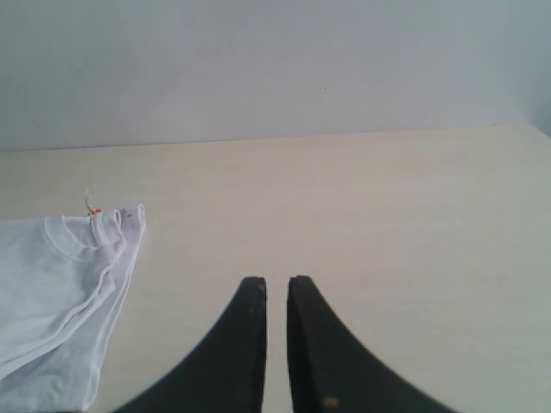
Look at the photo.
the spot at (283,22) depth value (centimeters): 57.1
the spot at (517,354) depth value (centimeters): 33.5
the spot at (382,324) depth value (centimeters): 36.4
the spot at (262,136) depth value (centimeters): 68.7
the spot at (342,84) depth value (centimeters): 63.1
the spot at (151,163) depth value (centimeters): 63.7
